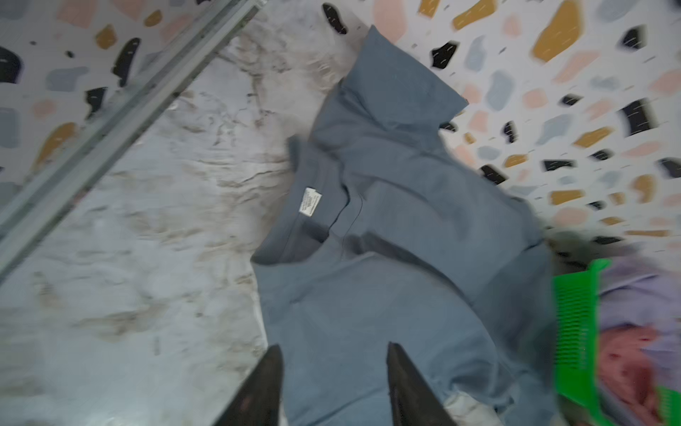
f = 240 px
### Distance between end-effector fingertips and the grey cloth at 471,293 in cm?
roughly 38.7 cm

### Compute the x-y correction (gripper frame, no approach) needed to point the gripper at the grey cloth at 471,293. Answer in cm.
23.2 cm right / 19.2 cm down

